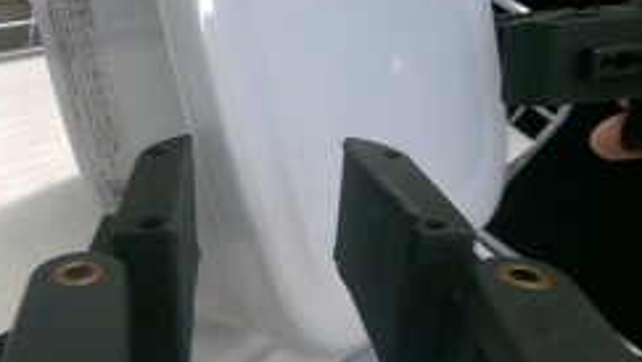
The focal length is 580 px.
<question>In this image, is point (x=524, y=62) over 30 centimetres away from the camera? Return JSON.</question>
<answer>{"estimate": false}</answer>
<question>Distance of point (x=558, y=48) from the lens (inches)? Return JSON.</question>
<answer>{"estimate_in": 7.0}</answer>
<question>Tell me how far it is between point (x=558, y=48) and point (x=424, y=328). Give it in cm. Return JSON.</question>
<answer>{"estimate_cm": 12.4}</answer>
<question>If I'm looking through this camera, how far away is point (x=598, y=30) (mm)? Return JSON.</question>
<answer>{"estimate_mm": 178}</answer>
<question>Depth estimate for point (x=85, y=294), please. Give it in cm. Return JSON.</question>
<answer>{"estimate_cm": 6.3}</answer>
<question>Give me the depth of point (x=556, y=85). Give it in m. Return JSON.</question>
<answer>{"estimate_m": 0.181}</answer>
